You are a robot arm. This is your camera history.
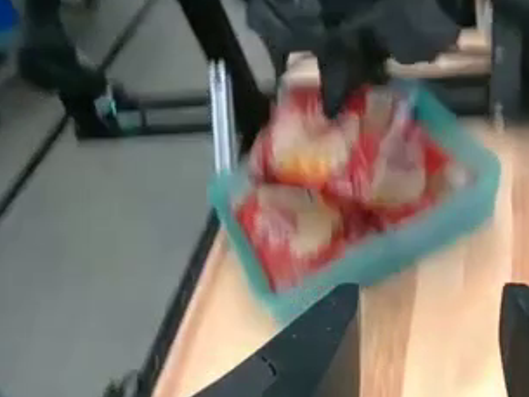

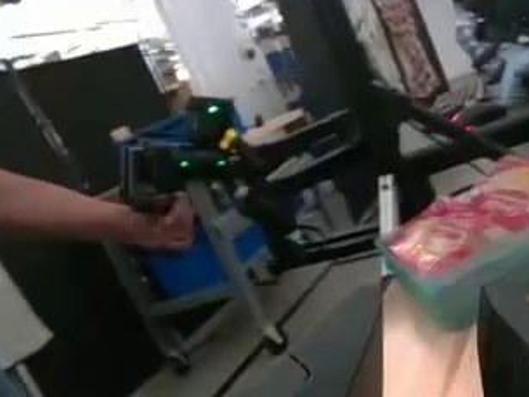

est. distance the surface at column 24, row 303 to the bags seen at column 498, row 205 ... 240.8 centimetres
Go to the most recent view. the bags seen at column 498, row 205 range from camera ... 58.1 centimetres
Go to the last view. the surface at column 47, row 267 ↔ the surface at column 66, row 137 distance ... 62.6 centimetres
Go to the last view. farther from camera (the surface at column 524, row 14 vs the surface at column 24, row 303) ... the surface at column 24, row 303
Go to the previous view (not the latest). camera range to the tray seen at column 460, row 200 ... 48.7 centimetres
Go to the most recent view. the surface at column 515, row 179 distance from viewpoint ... 61.8 centimetres
